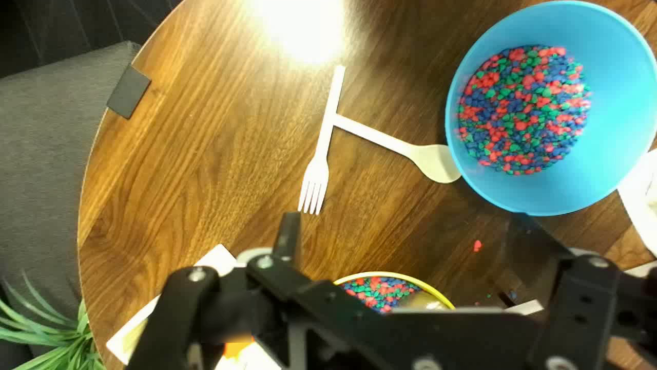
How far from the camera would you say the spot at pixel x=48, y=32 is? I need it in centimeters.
136.5 centimeters
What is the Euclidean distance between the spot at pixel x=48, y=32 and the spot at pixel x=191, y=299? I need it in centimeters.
171.0 centimeters
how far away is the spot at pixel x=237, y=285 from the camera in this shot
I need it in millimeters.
112 millimeters
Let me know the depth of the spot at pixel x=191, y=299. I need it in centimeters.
9.7 centimeters
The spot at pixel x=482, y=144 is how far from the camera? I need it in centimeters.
37.9 centimeters
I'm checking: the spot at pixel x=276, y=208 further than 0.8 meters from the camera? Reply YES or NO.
NO
